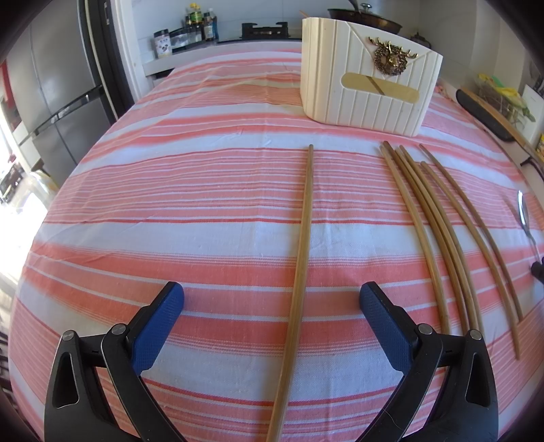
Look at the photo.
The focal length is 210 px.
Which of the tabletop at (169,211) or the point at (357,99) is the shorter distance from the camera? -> The tabletop at (169,211).
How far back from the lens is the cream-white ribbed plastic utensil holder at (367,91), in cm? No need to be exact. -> Around 17 cm.
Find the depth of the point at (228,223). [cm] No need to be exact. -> Around 14 cm.
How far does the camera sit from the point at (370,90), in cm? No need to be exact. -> Around 17 cm.
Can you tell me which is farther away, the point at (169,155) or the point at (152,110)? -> The point at (152,110).
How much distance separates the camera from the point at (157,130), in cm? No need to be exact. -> Around 22 cm.
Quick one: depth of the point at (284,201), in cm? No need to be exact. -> Around 15 cm.
